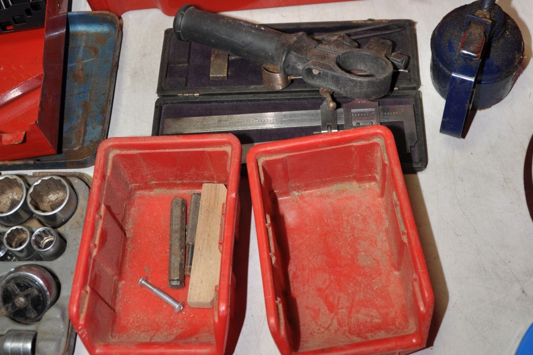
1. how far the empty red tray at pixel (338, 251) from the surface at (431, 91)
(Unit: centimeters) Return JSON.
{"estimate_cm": 16.3}
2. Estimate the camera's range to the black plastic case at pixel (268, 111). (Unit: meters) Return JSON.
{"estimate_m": 0.785}
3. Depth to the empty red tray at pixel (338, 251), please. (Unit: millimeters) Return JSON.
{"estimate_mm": 732}
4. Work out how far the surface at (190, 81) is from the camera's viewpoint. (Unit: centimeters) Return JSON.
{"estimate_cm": 80.5}
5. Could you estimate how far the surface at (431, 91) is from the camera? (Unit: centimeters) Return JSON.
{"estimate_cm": 79.7}
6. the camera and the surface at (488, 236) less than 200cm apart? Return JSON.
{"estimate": true}
